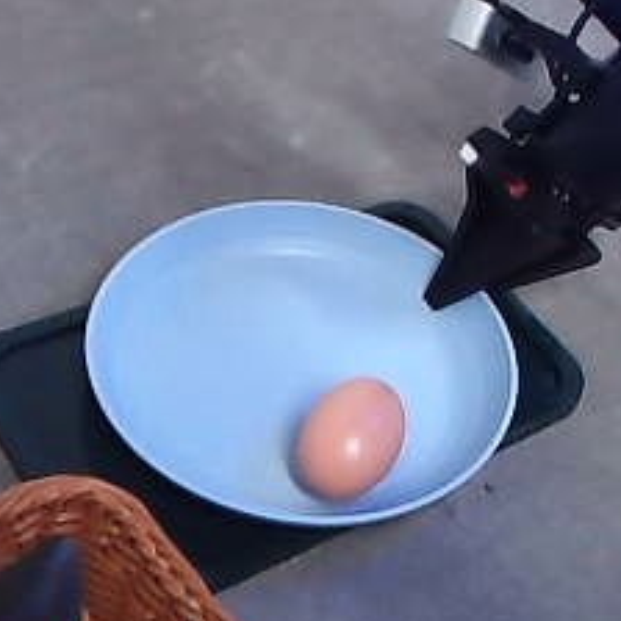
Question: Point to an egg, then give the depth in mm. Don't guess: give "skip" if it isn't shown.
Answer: (347, 436), 559 millimeters

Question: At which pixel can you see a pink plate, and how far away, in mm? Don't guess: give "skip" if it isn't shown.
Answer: skip

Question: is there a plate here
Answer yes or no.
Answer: Yes

